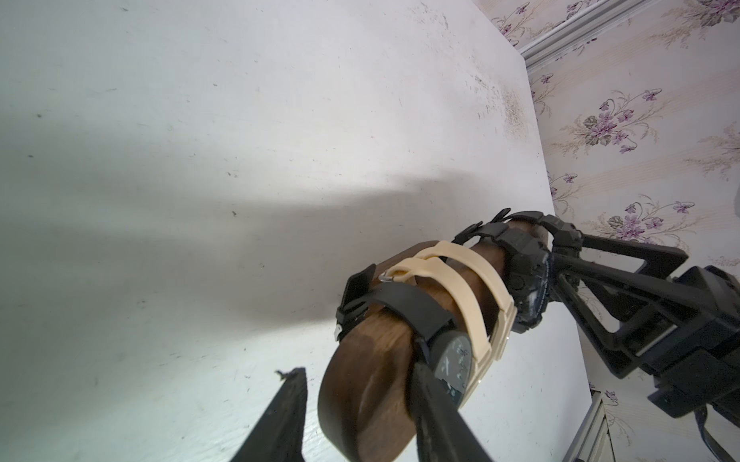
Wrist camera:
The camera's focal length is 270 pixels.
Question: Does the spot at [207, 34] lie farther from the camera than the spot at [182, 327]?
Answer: Yes.

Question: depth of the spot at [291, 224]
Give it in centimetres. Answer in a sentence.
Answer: From where the picture was taken, the spot at [291, 224] is about 17.6 centimeters away.

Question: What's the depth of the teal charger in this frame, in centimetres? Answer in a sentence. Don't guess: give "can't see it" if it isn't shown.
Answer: can't see it

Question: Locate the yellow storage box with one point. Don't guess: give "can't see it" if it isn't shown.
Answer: can't see it

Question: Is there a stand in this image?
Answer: Yes.

